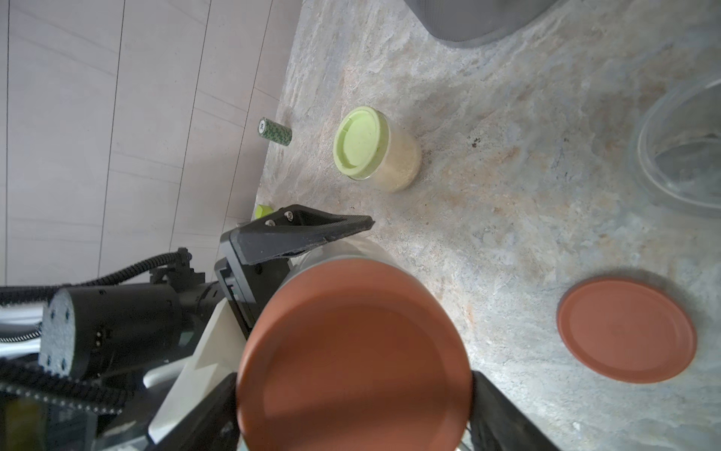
When swapping the fitted lid at (361,135) and the red lid at (627,331), which object travels toward the right of the frame: the red lid at (627,331) or the fitted lid at (361,135)?

the fitted lid

Of the red lid at (627,331) and the fitted lid at (361,135), how many sit further left in the photo than the fitted lid at (361,135): one or none?

none

Moving your eyes upward from the bottom of the picture, which do you hit first: the red lid at (627,331) or the fitted lid at (361,135)?

the red lid

